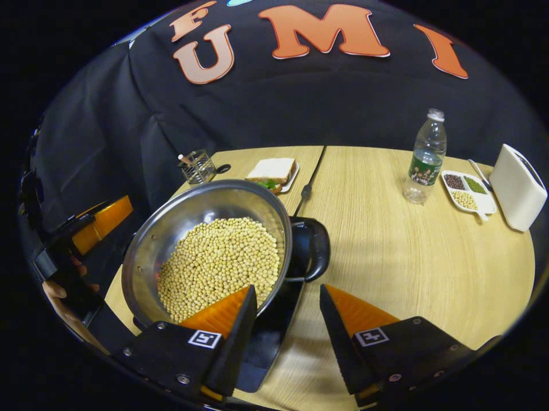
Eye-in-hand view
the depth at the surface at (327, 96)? 0.428m.
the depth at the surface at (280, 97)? 0.462m.
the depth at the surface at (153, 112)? 0.544m.
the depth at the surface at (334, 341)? 0.075m.
